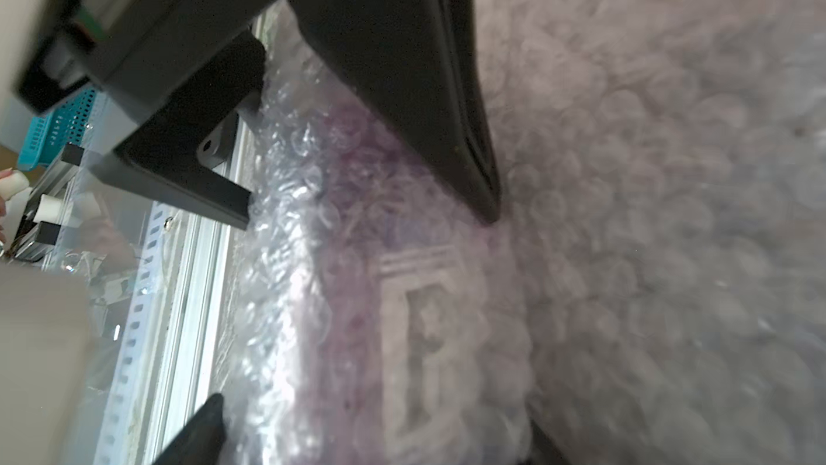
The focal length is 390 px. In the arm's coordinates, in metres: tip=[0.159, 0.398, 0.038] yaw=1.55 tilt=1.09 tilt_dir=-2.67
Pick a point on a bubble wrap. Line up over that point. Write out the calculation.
Bubble wrap: at (712, 0)
Spot straight below the gripper: (364, 415)
Gap right in the image ≈ 0.087 m
Gap up in the image ≈ 0.081 m
Image right, in the arm's axes = (cos(yaw), sin(yaw)) = (cos(1.55), sin(1.55)) = (0.021, 1.000)
Image up, in the arm's axes = (-sin(yaw), cos(yaw)) = (-1.000, 0.021)
Move = gap right × image right + gap up × image up = 0.087 × (0.021, 1.000) + 0.081 × (-1.000, 0.021) = (-0.079, 0.089) m
Target = tip + move = (0.159, 0.398) + (-0.079, 0.089) = (0.080, 0.487) m
Length of the move = √((-0.079)² + 0.089²) = 0.119 m
Lined up to begin with (within 0.02 m)? 0.119 ≥ 0.02, so no
